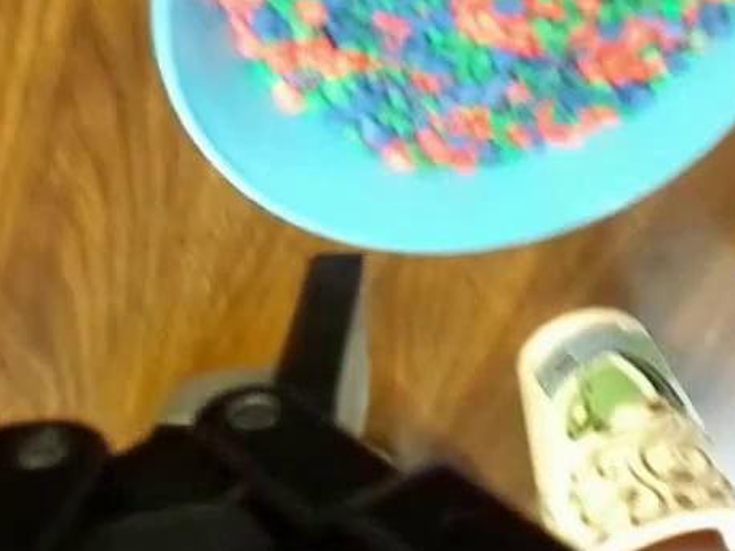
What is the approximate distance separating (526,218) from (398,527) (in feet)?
1.119

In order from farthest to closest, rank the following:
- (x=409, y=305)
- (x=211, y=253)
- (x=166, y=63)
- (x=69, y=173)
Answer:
(x=409, y=305)
(x=211, y=253)
(x=69, y=173)
(x=166, y=63)

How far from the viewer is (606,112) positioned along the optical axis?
402 mm

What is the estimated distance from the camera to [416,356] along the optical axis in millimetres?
501

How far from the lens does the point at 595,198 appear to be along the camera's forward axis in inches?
16.71

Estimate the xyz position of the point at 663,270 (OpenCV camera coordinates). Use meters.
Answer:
(0.125, -0.002, 0.488)

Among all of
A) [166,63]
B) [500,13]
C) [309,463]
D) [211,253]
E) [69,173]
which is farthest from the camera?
[211,253]

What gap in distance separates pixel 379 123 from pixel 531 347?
155 mm

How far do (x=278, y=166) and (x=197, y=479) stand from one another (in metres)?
0.272

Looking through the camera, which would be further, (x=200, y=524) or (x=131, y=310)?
(x=131, y=310)

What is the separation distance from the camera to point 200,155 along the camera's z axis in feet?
1.324

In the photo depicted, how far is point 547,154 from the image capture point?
0.415 metres

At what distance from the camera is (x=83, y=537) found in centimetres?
10.3

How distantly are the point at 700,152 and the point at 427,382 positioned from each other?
168 millimetres

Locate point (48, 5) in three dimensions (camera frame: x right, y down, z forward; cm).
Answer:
(-9.5, -8.1, 35.2)

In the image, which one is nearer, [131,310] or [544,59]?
[544,59]

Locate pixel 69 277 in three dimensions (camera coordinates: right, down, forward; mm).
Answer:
(-107, 0, 436)

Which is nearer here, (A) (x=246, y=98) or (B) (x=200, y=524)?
(B) (x=200, y=524)

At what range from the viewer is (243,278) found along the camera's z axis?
45.2 centimetres

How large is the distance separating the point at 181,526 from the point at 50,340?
360 millimetres

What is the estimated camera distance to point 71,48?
14.36 inches

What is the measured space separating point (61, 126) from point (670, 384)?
25.7 cm

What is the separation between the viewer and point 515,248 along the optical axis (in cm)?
46.2
